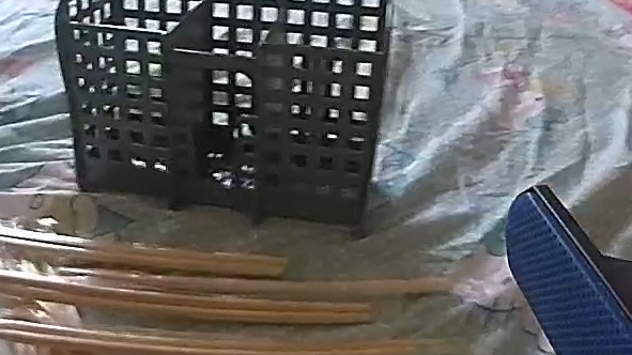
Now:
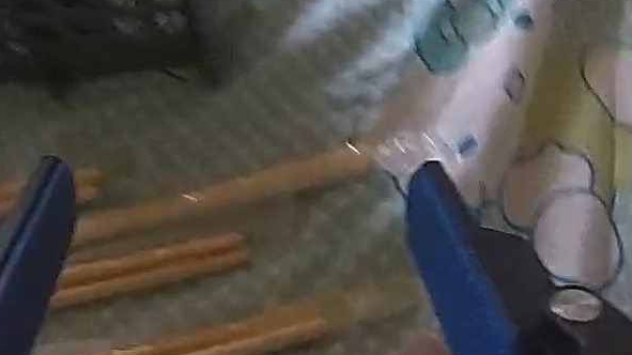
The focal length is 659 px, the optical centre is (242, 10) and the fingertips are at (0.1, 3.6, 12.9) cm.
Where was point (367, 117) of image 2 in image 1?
[449, 268]
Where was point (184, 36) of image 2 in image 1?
[354, 203]
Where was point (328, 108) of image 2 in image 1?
[428, 260]
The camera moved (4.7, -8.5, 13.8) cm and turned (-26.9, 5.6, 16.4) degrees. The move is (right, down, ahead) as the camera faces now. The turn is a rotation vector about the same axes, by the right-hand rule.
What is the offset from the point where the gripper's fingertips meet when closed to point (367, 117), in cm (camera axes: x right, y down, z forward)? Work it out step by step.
In image 1: (449, 268)
Lens distortion: too large to triangulate
Depth ≈ 19.8 cm
Right of the camera ≈ 3.9 cm
Down from the camera ≈ 3.3 cm
Offset = (right, down, depth) - fingertips = (3.9, 3.3, 19.8) - (0.1, 3.6, 12.9) = (3.8, -0.3, 6.9) cm
Would the fingertips close on that exact spot? no
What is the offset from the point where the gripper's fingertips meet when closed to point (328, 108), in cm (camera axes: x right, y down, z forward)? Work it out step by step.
In image 1: (428, 260)
Lens distortion: too large to triangulate
Depth ≈ 20.4 cm
Right of the camera = (x - centre x) × depth / focal length = (328 - 242) × 20.4 / 659 = 2.7 cm
Down from the camera = (y - centre y) × depth / focal length = (108 - 10) × 20.4 / 659 = 3.0 cm
Offset = (right, down, depth) - fingertips = (2.7, 3.0, 20.4) - (0.1, 3.6, 12.9) = (2.6, -0.6, 7.5) cm
Would the fingertips close on that exact spot? no
